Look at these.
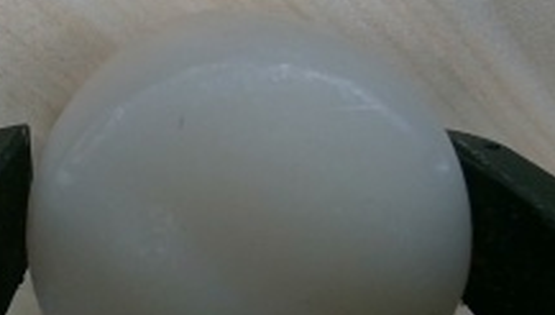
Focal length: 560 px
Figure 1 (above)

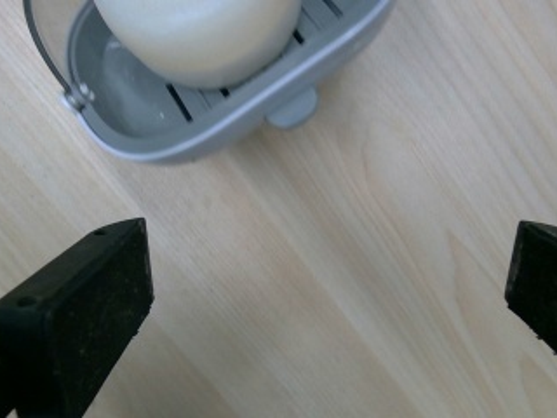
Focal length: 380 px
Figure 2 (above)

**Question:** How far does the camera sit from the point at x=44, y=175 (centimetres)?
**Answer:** 18.9 cm.

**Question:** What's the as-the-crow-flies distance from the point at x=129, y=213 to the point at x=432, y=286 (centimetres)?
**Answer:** 16.2 cm.

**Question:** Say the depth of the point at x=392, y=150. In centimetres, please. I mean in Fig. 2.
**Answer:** 18.8 cm.

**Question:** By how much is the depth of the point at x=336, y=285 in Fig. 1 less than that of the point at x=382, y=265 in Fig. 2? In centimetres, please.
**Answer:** 11.8 cm.

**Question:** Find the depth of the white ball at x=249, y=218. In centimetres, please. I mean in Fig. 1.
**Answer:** 7.5 cm.

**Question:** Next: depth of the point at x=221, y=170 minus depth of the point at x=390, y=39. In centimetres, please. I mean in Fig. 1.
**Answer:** -4.0 cm.

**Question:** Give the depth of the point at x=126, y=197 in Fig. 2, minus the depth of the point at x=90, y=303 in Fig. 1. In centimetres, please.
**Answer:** 11.4 cm.

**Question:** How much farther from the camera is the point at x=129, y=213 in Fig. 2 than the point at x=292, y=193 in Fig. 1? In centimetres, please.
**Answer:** 11.7 cm.

